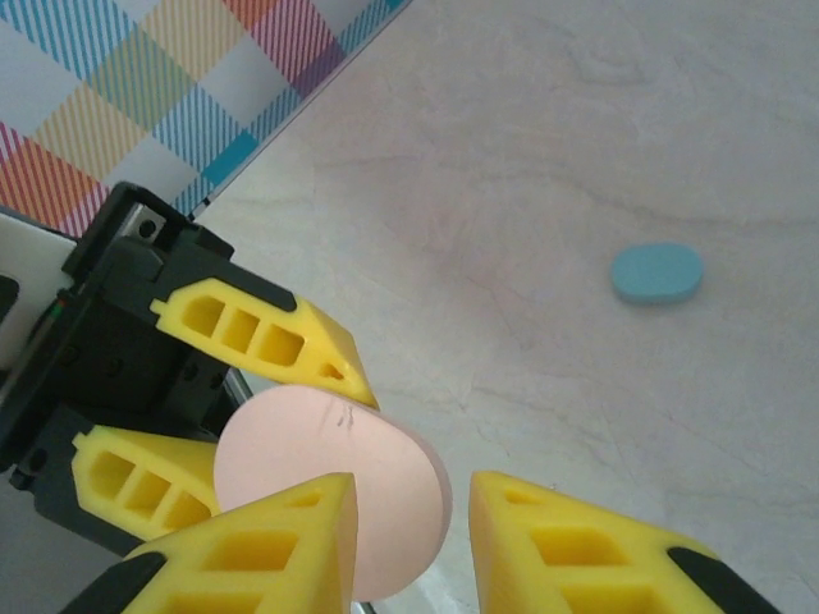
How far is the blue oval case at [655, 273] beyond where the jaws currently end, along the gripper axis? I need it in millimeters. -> 263 millimeters
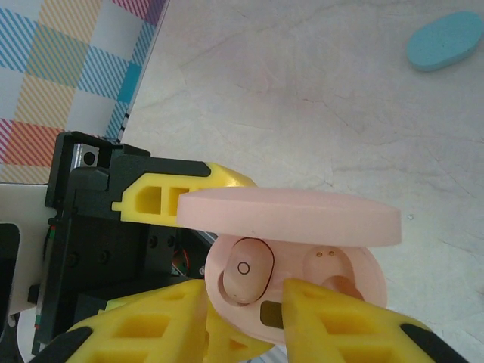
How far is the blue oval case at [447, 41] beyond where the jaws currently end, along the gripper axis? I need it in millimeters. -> 233 millimeters
